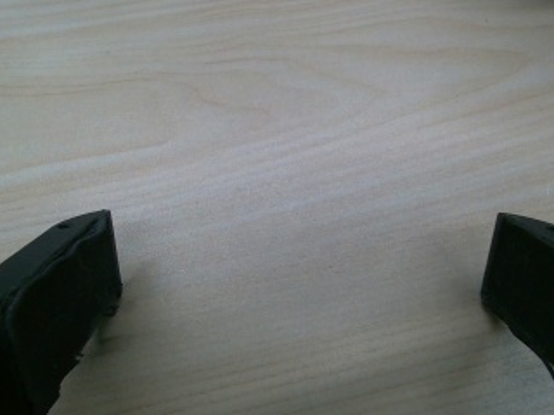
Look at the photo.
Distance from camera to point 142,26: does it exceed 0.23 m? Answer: No
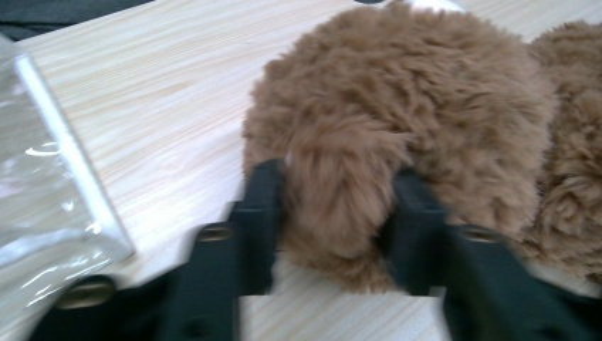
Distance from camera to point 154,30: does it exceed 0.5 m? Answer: No
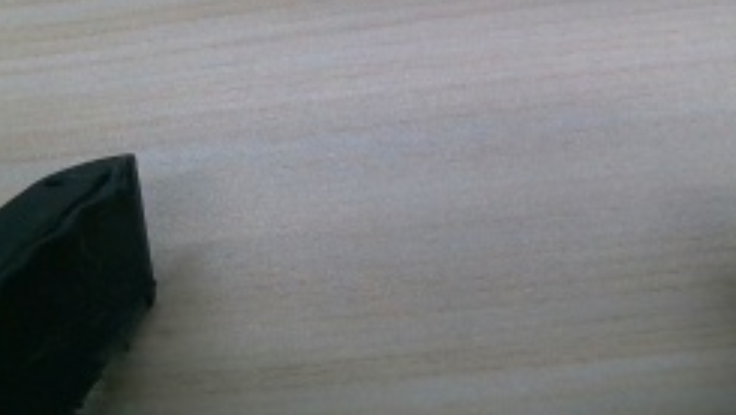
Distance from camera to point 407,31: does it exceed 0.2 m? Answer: No
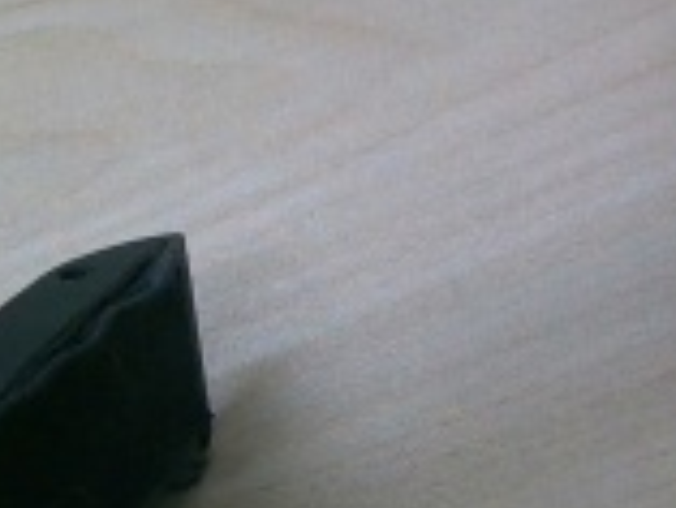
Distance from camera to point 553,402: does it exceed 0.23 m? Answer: No
